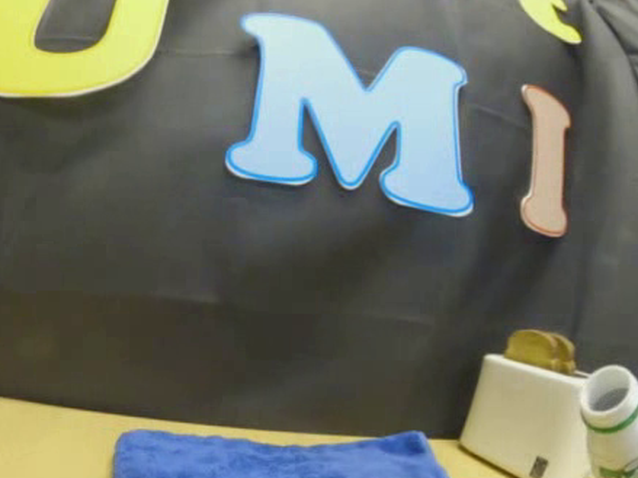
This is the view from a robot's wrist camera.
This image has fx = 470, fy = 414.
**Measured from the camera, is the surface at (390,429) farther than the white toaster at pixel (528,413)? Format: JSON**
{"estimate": true}

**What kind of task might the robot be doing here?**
Handling items on a tabletop

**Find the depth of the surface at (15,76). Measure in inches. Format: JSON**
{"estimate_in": 21.2}

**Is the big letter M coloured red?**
No, the big letter M is light blue.

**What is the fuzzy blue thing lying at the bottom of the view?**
It looks like a blue towel or cloth.

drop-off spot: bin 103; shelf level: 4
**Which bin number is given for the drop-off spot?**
The drop-off spot is bin 103.

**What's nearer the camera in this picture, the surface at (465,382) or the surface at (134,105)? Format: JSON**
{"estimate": "surface at (134,105)"}

